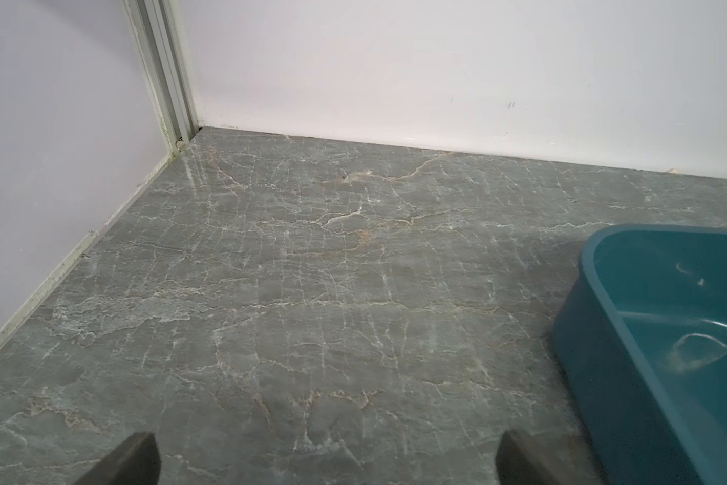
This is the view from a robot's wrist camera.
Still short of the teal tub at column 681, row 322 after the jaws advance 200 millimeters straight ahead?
No.
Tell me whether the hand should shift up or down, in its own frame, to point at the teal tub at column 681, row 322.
Down.
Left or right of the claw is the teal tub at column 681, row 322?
right
